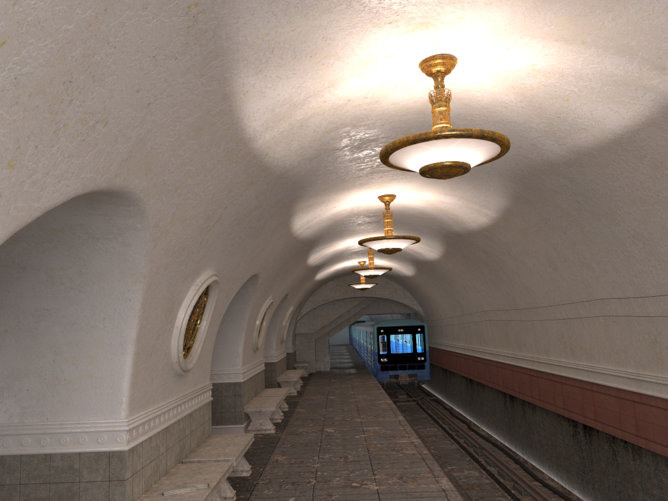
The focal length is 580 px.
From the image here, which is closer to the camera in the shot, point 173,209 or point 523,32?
point 523,32

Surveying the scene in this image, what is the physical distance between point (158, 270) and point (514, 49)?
11.2 feet

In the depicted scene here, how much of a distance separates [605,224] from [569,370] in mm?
3643

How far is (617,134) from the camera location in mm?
5088

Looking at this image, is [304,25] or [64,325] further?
[64,325]

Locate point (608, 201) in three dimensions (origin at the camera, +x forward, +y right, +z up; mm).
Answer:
(6222, 2950, 523)

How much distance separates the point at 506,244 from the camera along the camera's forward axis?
9.84m

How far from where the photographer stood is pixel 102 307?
4.88m

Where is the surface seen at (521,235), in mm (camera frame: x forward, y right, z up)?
(8960, 2905, 227)

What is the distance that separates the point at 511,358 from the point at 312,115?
9.17 metres

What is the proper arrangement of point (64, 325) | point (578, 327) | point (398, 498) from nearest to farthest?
point (64, 325)
point (398, 498)
point (578, 327)

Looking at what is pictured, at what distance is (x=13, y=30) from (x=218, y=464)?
523 cm

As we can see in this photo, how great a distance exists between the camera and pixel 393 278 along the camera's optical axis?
22730mm

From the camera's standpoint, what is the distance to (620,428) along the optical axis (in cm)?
779

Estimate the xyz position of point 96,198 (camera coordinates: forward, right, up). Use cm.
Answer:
(386, -158, 35)

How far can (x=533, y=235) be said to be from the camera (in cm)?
858

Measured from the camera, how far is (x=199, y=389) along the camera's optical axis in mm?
7467

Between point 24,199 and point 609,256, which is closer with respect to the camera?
point 24,199

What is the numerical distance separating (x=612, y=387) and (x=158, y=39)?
24.8ft

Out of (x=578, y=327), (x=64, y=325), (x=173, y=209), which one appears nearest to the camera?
(x=173, y=209)

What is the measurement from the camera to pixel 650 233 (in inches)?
236

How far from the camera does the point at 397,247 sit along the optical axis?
9.15m

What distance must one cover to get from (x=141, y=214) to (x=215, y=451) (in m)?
3.87
